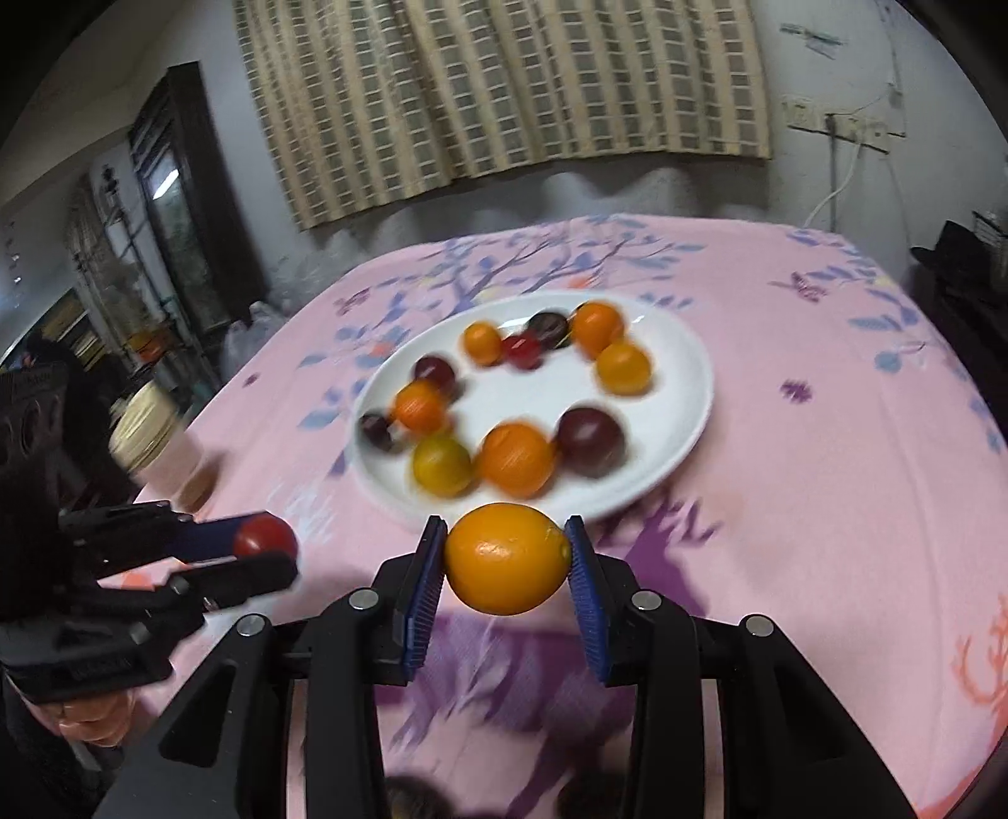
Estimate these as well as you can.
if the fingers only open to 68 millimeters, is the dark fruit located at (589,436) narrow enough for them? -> yep
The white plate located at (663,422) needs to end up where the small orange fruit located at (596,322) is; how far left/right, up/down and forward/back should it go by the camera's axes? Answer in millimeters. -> left 32; up 74; forward 43
